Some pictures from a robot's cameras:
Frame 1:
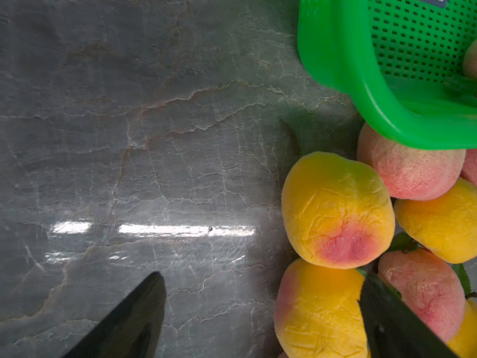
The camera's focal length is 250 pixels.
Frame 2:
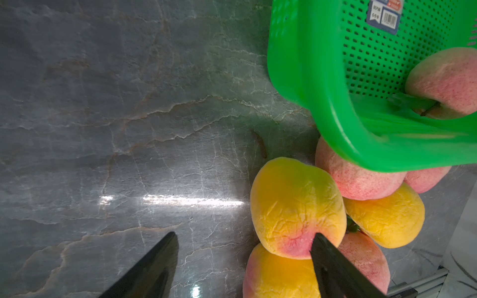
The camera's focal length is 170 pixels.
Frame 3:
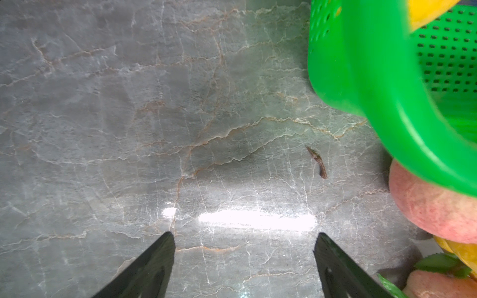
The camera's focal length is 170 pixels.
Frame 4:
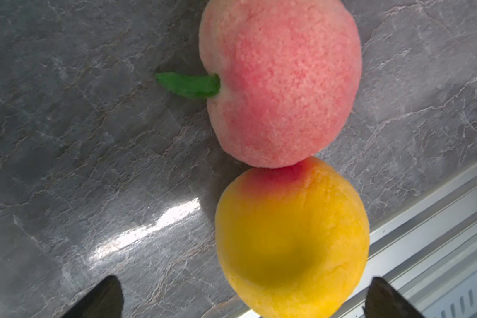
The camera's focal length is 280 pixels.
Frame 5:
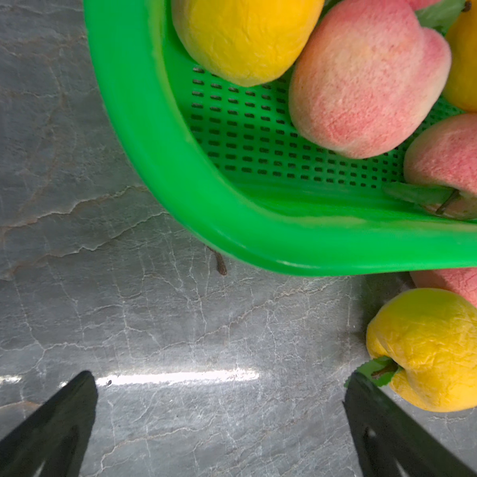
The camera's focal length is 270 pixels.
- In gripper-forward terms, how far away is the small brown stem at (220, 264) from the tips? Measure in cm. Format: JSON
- {"estimate_cm": 8.3}
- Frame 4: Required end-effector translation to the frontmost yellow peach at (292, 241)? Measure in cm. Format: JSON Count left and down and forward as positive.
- {"left_cm": -2.1, "down_cm": -0.1, "forward_cm": 2.0}
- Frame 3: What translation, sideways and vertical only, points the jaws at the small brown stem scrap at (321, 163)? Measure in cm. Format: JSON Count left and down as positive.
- {"left_cm": -6.9, "down_cm": -1.1}
